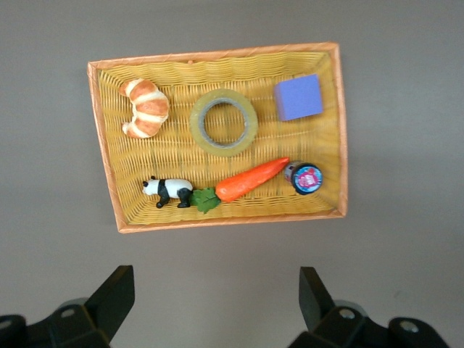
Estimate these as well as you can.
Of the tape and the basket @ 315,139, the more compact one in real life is the tape.
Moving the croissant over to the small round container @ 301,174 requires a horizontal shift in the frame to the right.
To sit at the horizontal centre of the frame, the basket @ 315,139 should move left.
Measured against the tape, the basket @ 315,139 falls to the right in the image.
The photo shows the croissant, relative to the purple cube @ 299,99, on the left.
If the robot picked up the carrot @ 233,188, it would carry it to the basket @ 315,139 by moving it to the right in the frame.
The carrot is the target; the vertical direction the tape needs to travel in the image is down.
